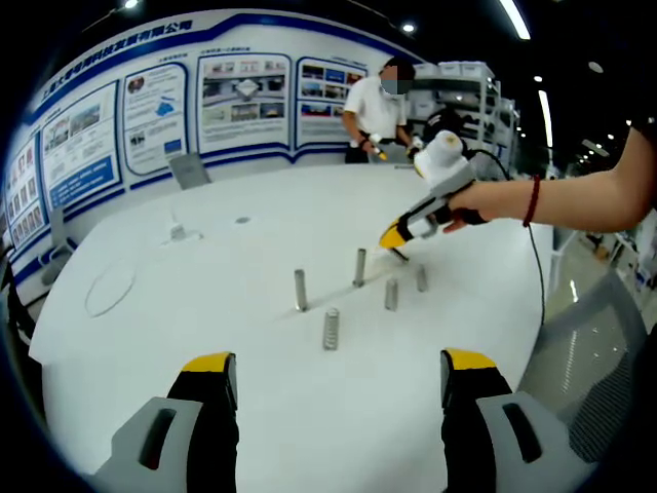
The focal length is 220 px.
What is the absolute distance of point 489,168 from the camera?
2066mm

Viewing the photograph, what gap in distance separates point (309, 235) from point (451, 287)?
287 mm

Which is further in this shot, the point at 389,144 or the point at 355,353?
the point at 389,144

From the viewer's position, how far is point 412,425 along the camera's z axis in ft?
0.459

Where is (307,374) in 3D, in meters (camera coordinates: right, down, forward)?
(-0.027, 0.122, 0.191)

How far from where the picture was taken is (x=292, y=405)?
0.161m

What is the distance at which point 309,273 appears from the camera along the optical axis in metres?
0.336

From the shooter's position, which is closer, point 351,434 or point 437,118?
point 351,434

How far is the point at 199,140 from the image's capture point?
1.559m

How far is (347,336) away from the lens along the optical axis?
236 mm

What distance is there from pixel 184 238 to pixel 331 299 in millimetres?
372

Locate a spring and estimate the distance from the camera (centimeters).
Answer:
[331,328], 24.1 centimeters

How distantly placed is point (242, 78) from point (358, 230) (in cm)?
210.9

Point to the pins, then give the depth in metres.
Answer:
(302, 291), 0.250 metres

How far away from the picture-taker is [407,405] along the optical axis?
6.28 inches

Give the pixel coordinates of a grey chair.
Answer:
[600, 348]

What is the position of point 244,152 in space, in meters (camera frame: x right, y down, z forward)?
(-0.902, -0.999, 1.891)

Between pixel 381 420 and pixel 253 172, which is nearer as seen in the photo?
pixel 381 420

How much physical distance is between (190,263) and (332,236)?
288 mm

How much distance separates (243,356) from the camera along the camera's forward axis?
0.201 meters
